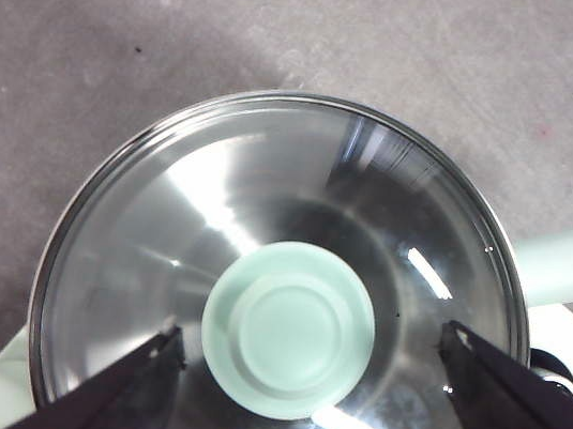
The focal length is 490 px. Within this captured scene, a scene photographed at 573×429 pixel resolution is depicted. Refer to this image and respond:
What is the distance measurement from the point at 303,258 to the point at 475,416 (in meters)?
0.055

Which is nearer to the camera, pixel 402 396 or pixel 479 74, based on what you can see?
pixel 402 396

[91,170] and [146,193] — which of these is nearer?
[146,193]

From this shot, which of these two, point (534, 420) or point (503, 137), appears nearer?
point (534, 420)

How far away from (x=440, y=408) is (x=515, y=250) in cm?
7.2

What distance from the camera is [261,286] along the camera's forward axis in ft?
0.395

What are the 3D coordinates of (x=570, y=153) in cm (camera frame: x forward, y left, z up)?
(31.9, -19.0, 4.1)

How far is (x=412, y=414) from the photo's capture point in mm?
162

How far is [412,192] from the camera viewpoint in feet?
0.544

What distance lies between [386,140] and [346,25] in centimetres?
19.4

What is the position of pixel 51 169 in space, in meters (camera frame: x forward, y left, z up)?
(0.314, 0.146, 0.028)

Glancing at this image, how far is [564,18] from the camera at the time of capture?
0.334m

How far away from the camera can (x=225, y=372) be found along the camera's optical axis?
0.436 ft

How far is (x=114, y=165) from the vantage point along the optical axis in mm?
162

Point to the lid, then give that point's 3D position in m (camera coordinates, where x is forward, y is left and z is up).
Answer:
(285, 330), at (0.116, 0.000, -0.028)

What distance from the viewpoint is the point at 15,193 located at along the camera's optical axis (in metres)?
0.311

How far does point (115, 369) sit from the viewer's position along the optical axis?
0.099 metres
